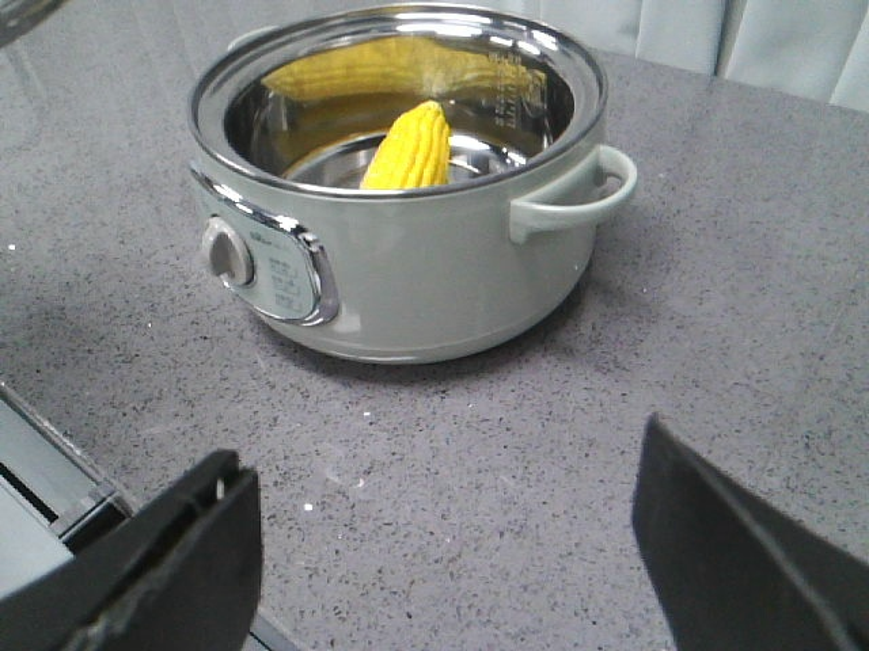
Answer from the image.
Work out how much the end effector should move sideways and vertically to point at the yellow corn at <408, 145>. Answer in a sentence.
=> Move the gripper 20 millimetres to the left and 20 millimetres up.
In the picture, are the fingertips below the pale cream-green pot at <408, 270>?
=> Yes.
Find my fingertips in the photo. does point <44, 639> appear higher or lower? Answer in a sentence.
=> Point <44, 639> is lower in the photo.
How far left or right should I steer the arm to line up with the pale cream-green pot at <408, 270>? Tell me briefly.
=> It's 16 millimetres to the left.
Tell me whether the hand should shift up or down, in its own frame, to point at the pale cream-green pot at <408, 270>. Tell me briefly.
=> It's down.
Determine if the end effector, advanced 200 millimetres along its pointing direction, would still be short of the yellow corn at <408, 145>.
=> Yes.
